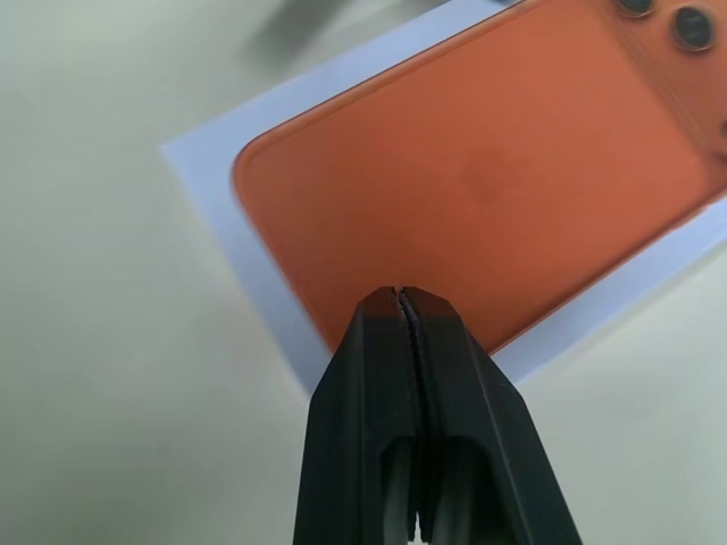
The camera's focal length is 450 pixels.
camera distance the spot at pixel x=444, y=70 minus the spot at pixel x=431, y=494 (cm): 5.8
the spot at pixel x=496, y=105/the spot at pixel x=420, y=334 farther from lens: spot at pixel x=496, y=105
the spot at pixel x=314, y=206 distance to camera (cm): 10.6
